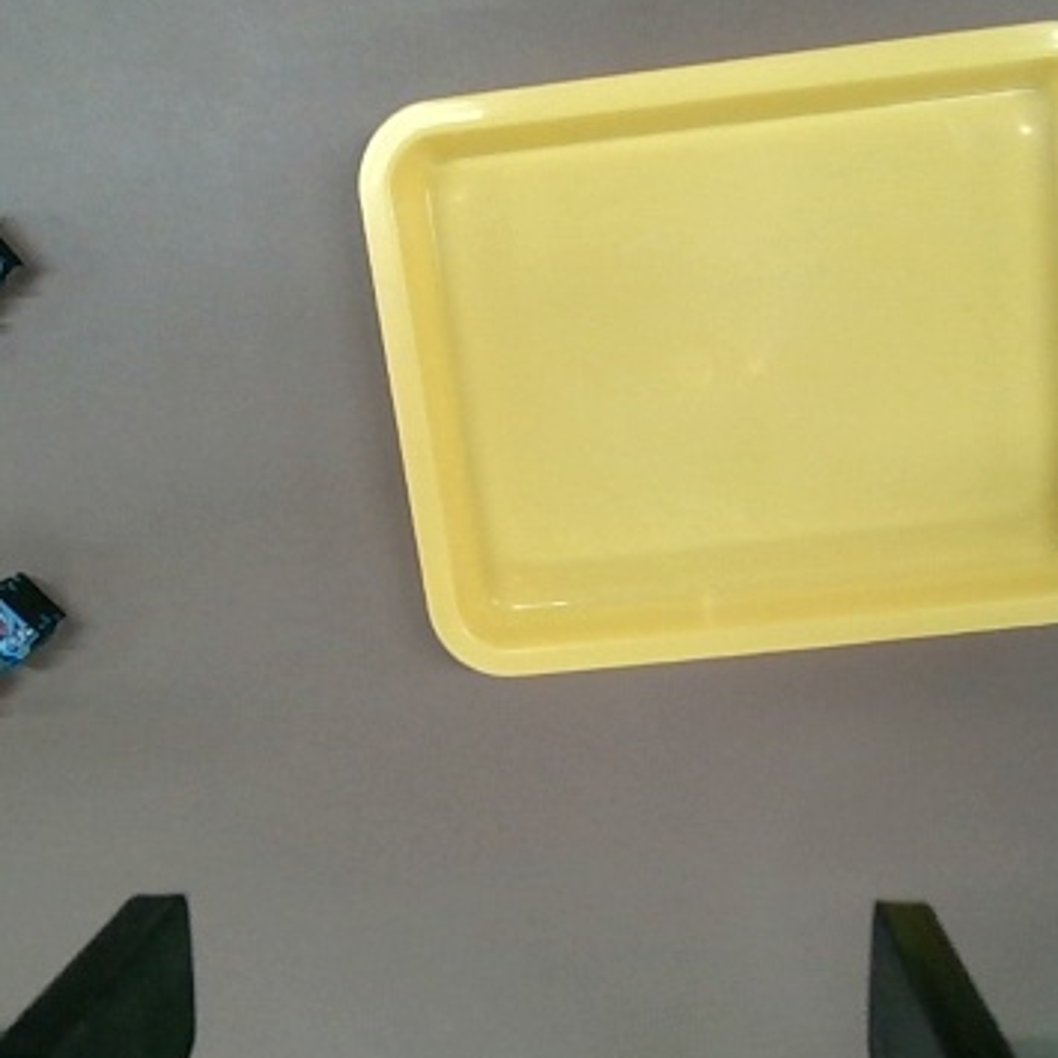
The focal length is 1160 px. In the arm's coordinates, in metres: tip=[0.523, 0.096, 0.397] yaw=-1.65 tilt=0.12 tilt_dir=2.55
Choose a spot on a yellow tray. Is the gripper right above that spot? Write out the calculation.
Yellow tray: pixel (764, 341)
Spot straight below the gripper: (638, 456)
Error right in the image: about 0.060 m
Error up in the image: about 0.055 m
Image right, in the arm's axes = (cos(yaw), sin(yaw)) = (cos(-1.65), sin(-1.65)) = (-0.079, -0.997)
Image up, in the arm's axes = (-sin(yaw), cos(yaw)) = (0.997, -0.079)
Move = error right * image right + error up * image up = 0.060 * (-0.079, -0.997) + 0.055 * (0.997, -0.079) = (0.050, -0.064) m
Goal = tip + move = (0.523, 0.096) + (0.050, -0.064) = (0.573, 0.032) m
Distance to move = sqrt(0.050^2 + (-0.064)^2) = 0.081 m
Lined up (within 0.02 m)? 0.081 >= 0.02, so no
